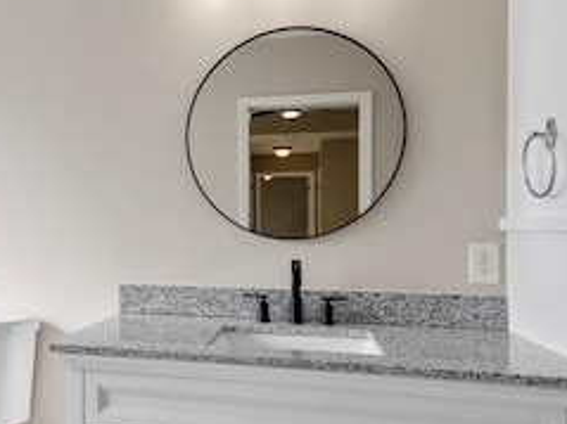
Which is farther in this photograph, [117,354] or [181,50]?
[181,50]

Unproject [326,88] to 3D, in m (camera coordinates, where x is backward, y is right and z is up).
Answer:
(-2.04, 0.11, 0.40)

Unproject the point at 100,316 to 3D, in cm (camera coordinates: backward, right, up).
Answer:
(-211, -67, -38)

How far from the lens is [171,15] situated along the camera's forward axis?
208 centimetres

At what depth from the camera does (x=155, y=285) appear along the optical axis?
2082 mm

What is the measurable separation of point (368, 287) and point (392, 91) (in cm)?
62

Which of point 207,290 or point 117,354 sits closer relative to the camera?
point 117,354

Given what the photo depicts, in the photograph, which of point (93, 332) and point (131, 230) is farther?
point (131, 230)

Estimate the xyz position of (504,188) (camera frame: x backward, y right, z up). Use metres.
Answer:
(-2.02, 0.63, 0.07)

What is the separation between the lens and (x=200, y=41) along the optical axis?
6.81 feet

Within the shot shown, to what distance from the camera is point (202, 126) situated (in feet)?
6.76

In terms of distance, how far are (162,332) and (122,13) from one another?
1.13 m

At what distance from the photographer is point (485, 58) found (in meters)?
2.01

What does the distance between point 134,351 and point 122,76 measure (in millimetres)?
1053

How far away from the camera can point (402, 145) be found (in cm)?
202

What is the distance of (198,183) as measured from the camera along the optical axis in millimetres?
2069

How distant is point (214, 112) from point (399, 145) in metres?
0.60

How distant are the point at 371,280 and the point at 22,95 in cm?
140

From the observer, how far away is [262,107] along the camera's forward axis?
205cm

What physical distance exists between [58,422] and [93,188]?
0.89 meters

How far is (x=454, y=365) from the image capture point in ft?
4.72
